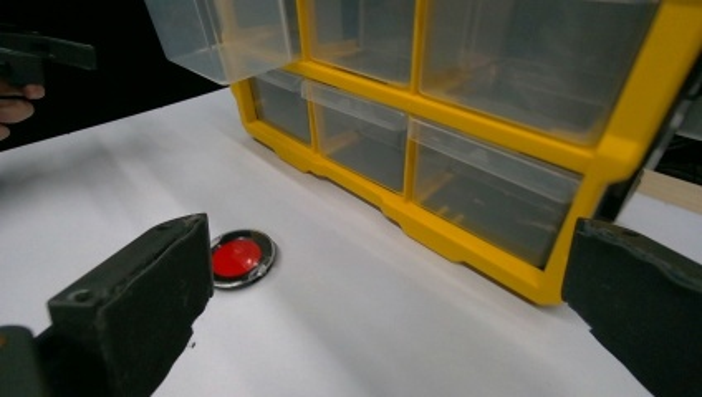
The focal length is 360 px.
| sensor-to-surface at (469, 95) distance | 23 cm |
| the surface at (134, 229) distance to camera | 33 cm |
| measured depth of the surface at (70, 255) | 31 cm |
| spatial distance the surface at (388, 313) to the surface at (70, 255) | 28 cm |
